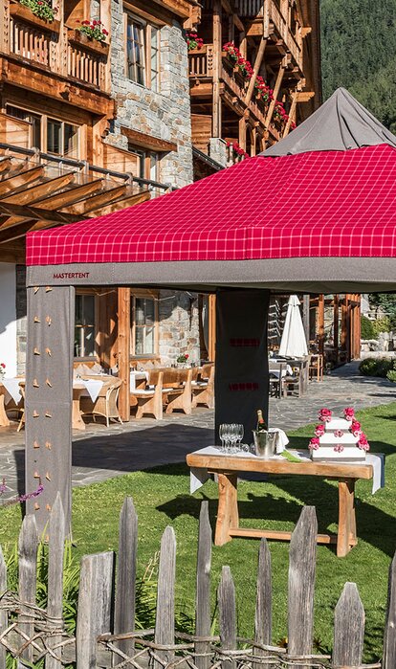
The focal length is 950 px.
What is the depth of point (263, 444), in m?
7.352
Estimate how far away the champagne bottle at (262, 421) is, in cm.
750.0
